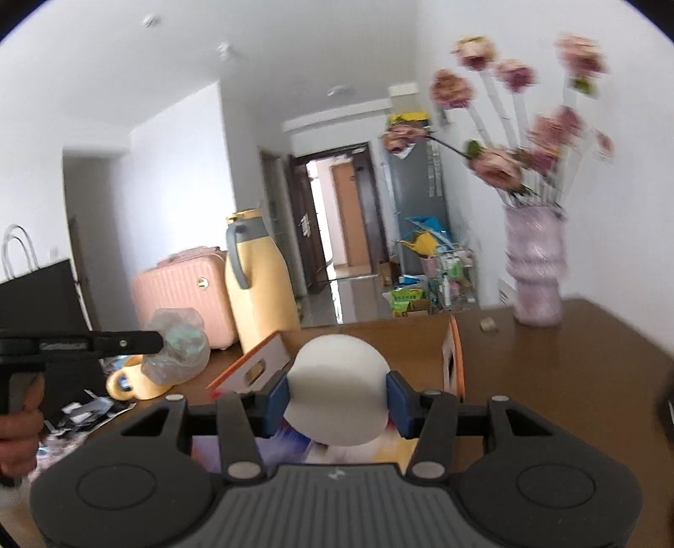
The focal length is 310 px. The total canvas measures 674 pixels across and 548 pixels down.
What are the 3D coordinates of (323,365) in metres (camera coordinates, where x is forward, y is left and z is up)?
(0.130, 0.006, -0.026)

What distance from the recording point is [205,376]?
580mm

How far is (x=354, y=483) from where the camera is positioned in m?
0.053

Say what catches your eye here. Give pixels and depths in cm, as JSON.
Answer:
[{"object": "white foam cylinder", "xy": [339, 380], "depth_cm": 12.8}]

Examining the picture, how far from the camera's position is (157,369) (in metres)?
0.251

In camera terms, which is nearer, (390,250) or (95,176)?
(95,176)

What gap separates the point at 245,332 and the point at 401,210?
2.686 metres

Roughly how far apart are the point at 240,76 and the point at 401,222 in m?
2.305

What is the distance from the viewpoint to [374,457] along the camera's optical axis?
0.248 metres

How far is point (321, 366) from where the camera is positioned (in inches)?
5.13

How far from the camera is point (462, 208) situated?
7.125 ft

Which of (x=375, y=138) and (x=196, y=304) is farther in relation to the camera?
(x=375, y=138)

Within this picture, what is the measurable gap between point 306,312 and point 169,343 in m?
3.379

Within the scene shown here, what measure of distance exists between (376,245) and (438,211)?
6.217ft

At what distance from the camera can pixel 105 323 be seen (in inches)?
143.26

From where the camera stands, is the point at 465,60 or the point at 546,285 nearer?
the point at 465,60

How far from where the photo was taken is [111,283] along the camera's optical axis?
11.063 ft

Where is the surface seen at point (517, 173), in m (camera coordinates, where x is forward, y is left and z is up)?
(0.387, -0.271, 0.198)
